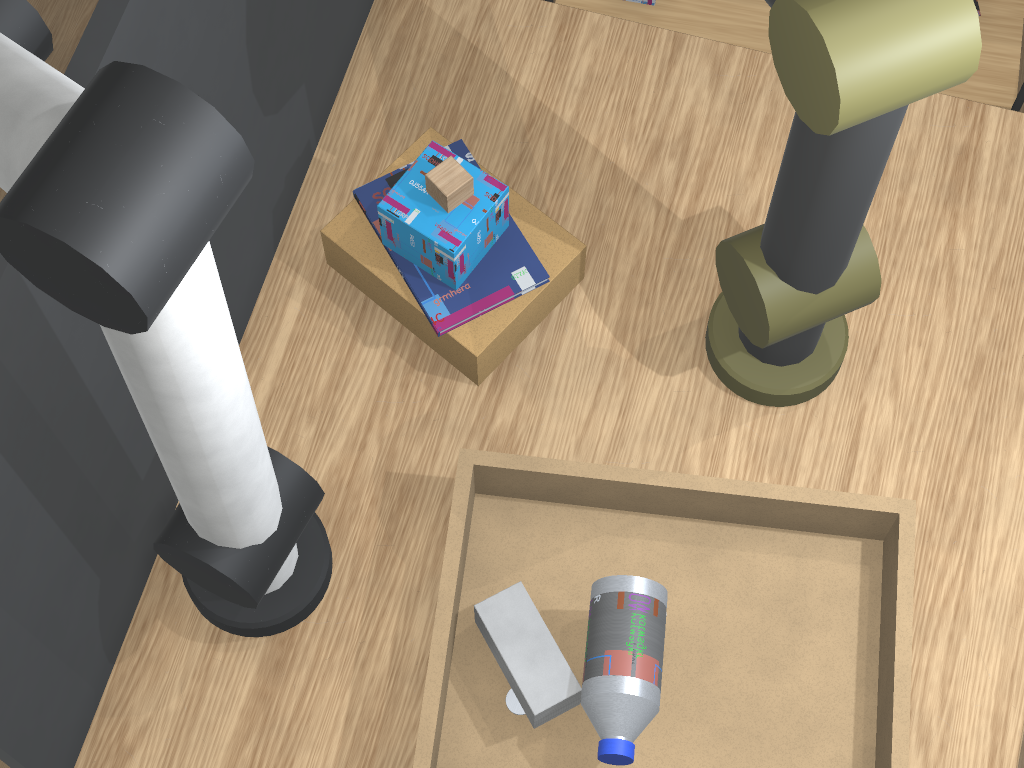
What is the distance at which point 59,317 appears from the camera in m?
1.181

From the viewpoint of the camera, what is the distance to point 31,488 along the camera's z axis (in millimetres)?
1211

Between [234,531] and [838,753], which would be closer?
[234,531]

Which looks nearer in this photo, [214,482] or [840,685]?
[214,482]

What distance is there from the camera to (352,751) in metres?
1.474

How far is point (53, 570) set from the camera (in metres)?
1.297

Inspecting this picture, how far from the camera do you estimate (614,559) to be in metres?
1.542

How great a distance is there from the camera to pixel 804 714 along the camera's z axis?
1484 mm

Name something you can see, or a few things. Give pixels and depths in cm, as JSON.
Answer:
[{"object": "box", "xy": [438, 229], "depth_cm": 151.7}, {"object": "bottle", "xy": [623, 662], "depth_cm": 141.1}]

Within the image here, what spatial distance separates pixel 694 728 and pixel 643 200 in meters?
0.528

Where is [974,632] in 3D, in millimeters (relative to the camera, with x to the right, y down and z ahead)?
(409, 220, 1517)

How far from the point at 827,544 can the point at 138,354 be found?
2.443 ft

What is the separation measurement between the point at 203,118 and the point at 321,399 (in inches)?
28.36

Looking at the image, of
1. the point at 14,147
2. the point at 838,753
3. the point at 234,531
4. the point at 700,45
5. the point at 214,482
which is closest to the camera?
the point at 14,147

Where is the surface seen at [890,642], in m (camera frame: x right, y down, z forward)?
(0.322, 0.220, 1.458)

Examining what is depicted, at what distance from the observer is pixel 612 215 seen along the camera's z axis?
1.692m

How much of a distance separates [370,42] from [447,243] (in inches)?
14.29

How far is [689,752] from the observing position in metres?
1.471
